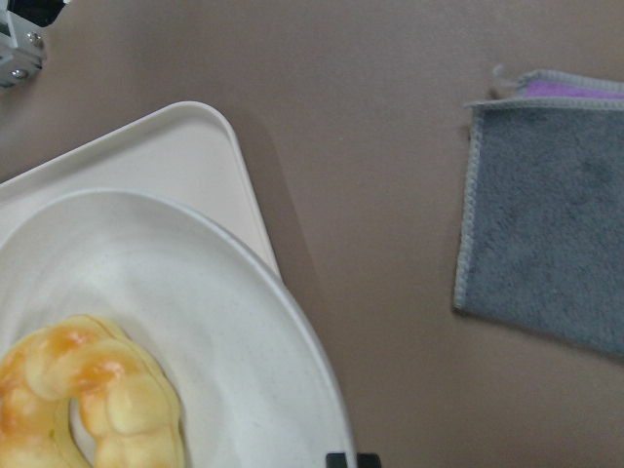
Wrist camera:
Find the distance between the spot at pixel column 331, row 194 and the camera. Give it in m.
0.266 metres
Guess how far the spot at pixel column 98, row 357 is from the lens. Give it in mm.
199 millimetres
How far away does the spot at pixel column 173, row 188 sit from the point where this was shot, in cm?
29.2 centimetres
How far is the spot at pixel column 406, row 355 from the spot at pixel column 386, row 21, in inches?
7.5 inches
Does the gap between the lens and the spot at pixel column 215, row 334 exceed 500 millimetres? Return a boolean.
False
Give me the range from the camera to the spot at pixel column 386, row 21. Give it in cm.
25.9 centimetres
